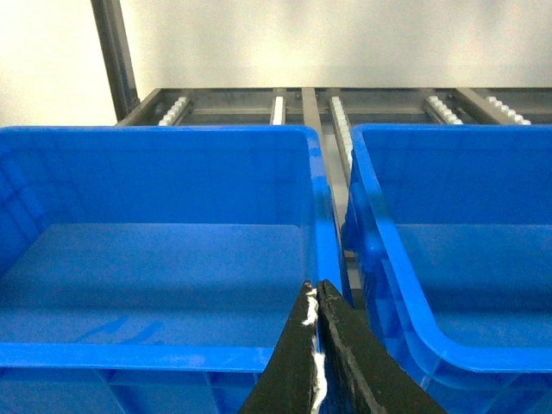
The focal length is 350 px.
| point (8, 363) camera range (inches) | 7.3 |
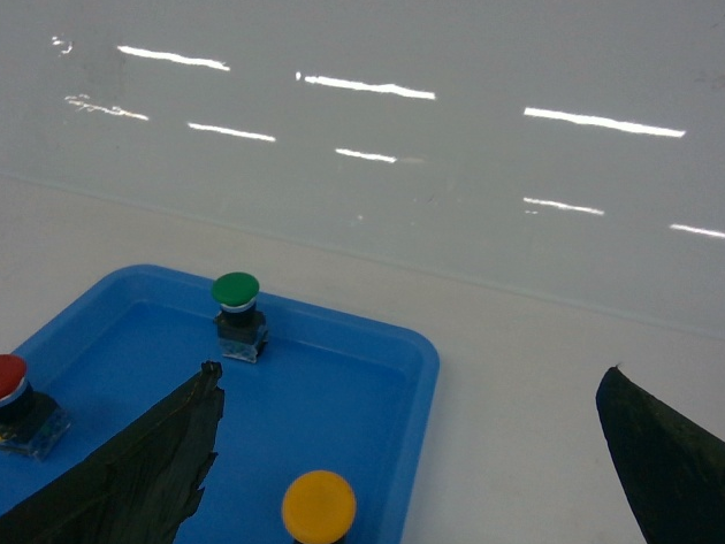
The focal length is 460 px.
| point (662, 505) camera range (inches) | 3.1 |
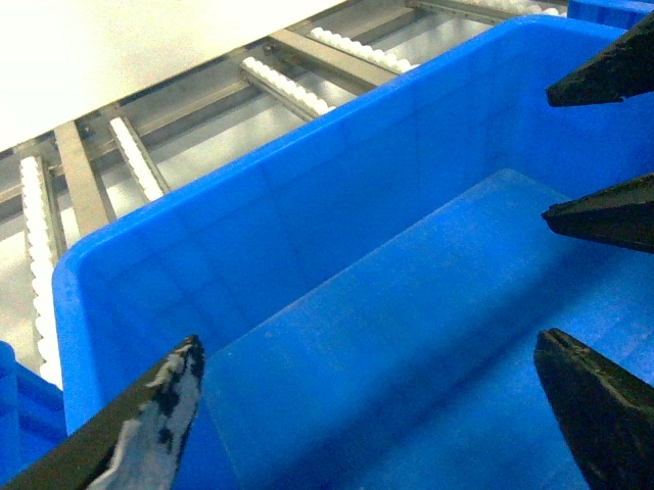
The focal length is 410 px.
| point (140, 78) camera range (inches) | 31.3 |
